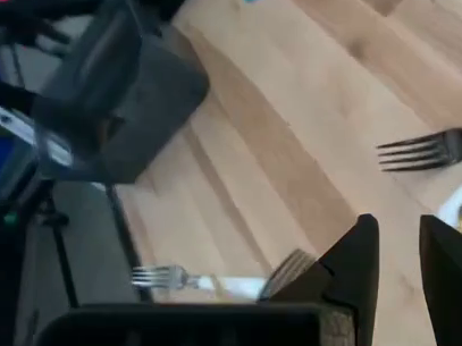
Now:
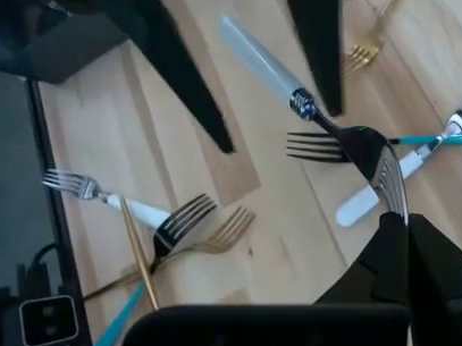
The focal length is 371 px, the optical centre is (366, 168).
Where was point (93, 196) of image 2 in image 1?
[183, 284]
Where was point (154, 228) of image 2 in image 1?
[253, 299]
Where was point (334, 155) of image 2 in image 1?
[433, 160]
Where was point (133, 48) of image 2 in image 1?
[195, 128]
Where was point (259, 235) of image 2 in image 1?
hidden
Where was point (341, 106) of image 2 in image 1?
moved
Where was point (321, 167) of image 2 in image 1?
[420, 176]
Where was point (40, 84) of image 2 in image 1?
[117, 188]
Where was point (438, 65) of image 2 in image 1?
out of view
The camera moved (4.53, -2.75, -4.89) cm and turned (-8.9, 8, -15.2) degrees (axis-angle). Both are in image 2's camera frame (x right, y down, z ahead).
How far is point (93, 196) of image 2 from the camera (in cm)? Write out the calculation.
Match in image 1: (183, 284)
Lens distortion: small
Corrected for the turn = (183, 284) rotated by (8.9, -8, 15.2) degrees = (101, 170)
Parallax in y = 170 - 196 = -26 px
Pixels from centre = 170 - 168 = 2 px
Depth = (focal length × move down - pixels from centre × move ahead) / parallax = (371 × (-2.75) - 2 × (-4.89)) / (-26) = (-1020.25 - (-9.78)) / (-26) = -1010.47 / (-26) = 38.9 cm
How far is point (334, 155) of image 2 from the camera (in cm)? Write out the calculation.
Match in image 1: (433, 160)
Lens distortion: small
Corrected for the turn = (433, 160) rotated by (8.9, -8, 15.2) degrees = (389, 114)
Parallax in x = 389 - 334 = 55 px
Pixels from centre = 389 - 366 = 23 px
Depth = (focal length × move right - pixels from centre × move ahead) / parallax = (371 × 4.53 - 23 × (-4.89)) / 55 = (1680.63 - (-112.47)) / 55 = 1793.1 / 55 = 32.6 cm
